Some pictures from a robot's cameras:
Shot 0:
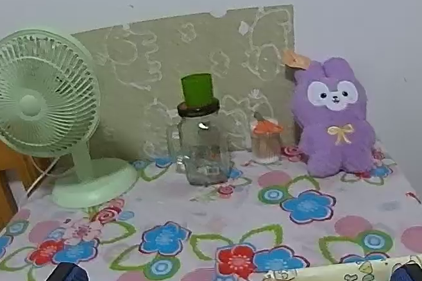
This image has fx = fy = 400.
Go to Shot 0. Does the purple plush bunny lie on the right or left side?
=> right
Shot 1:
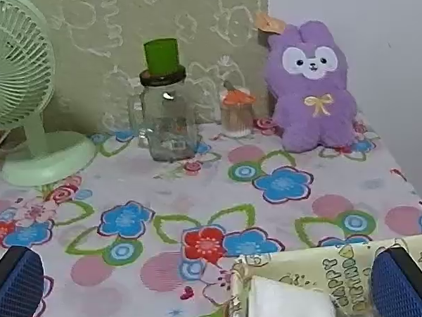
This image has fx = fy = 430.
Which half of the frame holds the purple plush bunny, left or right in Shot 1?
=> right
